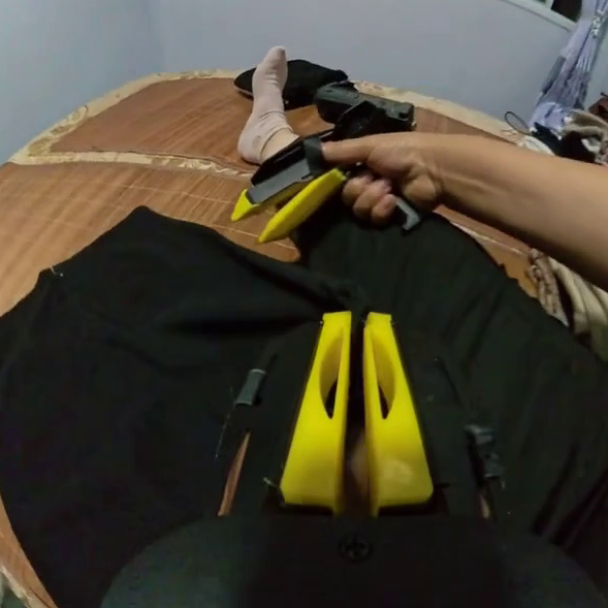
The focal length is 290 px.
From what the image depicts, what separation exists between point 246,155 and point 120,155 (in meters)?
0.594

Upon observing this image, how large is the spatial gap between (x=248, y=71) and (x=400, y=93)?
0.875m

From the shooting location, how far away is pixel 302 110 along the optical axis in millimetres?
1211

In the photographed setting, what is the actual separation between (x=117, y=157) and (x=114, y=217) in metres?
0.461

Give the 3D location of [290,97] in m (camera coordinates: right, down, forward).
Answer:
(-0.101, -0.986, 1.213)

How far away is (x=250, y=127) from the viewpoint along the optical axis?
0.880 m

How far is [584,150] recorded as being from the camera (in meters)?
0.533

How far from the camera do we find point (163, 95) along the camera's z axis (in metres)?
1.491

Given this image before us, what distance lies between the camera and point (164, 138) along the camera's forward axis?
1069 millimetres

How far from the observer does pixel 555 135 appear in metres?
0.731

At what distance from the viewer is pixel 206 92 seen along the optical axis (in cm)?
144.2

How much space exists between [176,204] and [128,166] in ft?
1.348

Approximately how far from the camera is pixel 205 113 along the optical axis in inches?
48.12

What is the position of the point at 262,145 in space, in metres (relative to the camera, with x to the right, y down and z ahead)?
(-0.146, -0.504, 0.861)

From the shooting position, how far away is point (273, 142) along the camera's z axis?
817mm

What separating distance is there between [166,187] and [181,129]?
487mm

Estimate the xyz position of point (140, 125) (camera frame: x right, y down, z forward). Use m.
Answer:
(-0.840, -0.876, 1.195)

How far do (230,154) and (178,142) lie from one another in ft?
0.945
